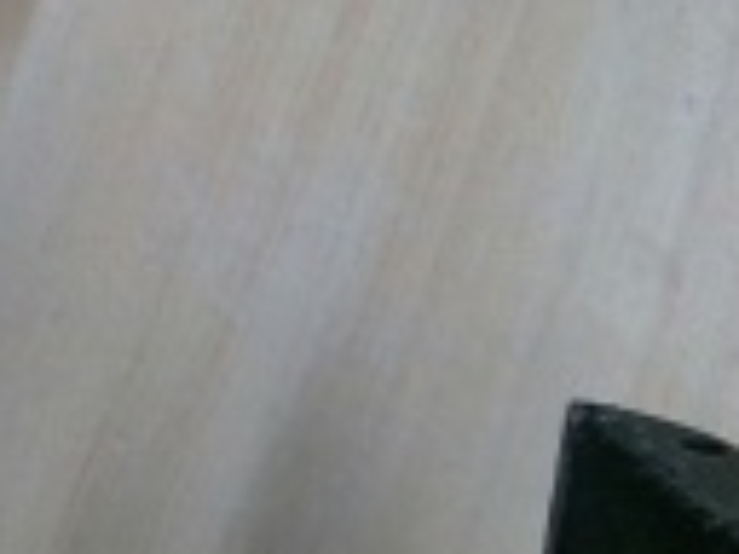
distance from camera to the spot at (x=522, y=112) = 0.164m
distance the spot at (x=193, y=320) to the spot at (x=464, y=470) = 0.036m
the spot at (x=476, y=152) camera depth = 0.161m
depth of the spot at (x=193, y=164) = 0.156m
the spot at (x=193, y=320) depth estimate = 0.151m
Distance (the spot at (x=522, y=112), the spot at (x=343, y=129)) = 0.021m
lens-to-spot at (x=343, y=129) distance = 0.160m
